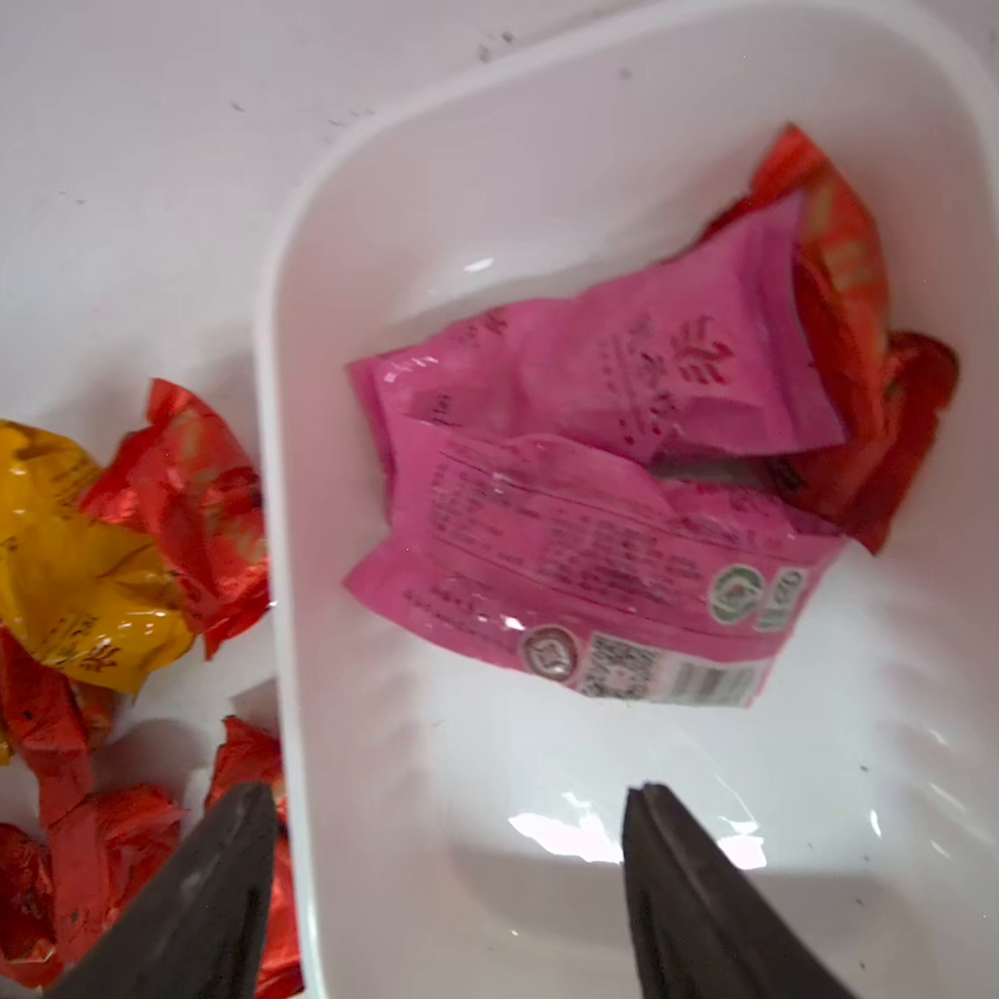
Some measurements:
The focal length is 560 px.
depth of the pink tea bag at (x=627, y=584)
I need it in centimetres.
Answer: Approximately 13.6 centimetres.
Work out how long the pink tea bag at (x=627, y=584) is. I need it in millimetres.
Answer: Approximately 105 millimetres.
